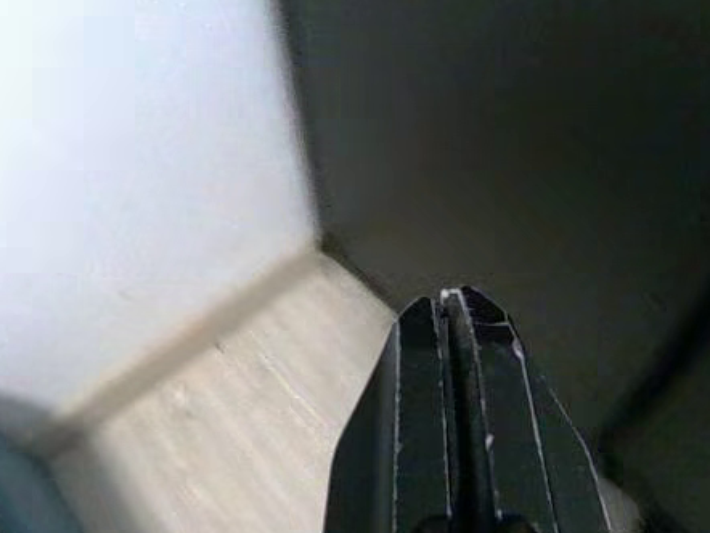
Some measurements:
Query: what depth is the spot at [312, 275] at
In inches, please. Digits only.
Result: 40.4
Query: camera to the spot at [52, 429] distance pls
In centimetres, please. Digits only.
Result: 87.0
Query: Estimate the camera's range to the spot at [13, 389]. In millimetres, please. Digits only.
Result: 792
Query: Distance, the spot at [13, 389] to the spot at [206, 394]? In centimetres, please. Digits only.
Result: 25.1
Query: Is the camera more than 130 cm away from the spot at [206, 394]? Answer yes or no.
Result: no
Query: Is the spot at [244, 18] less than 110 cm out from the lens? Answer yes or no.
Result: yes
